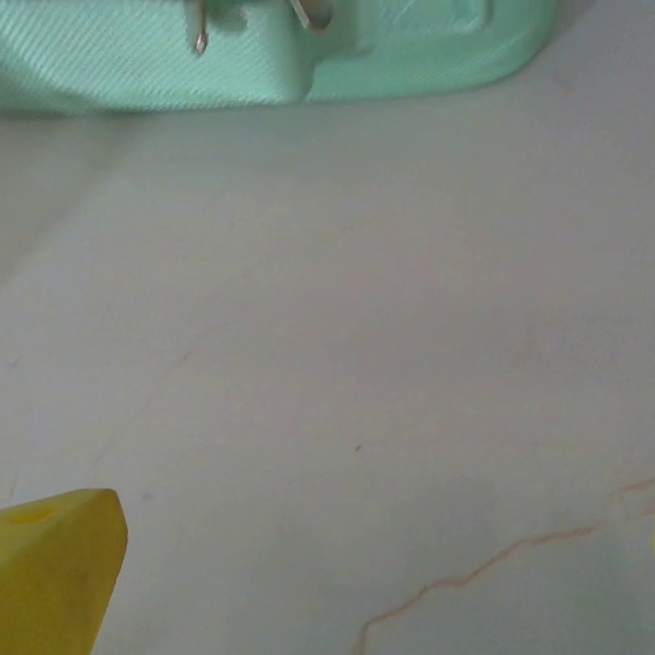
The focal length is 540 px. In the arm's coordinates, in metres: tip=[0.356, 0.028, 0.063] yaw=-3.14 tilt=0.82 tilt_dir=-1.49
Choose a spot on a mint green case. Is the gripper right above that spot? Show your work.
Mint green case: at (221, 62)
Spot straight below the gripper: (404, 521)
Error right in the image ≈ -0.047 m
Error up in the image ≈ 0.117 m
Image right, in the arm's axes = (cos(yaw), sin(yaw)) = (cos(-3.14), sin(-3.14)) = (-1.000, -0.002)
Image up, in the arm's axes = (-sin(yaw), cos(yaw)) = (0.002, -1.000)
Move = error right * image right + error up * image up = -0.047 * (-1.000, -0.002) + 0.117 * (0.002, -1.000) = (0.047, -0.117) m
Target = tip + move = (0.356, 0.028) + (0.047, -0.117) = (0.403, -0.089) m
Distance to move = sqrt(0.047^2 + (-0.117)^2) = 0.126 m
Lined up (within 0.02 m)? 0.126 >= 0.02, so no
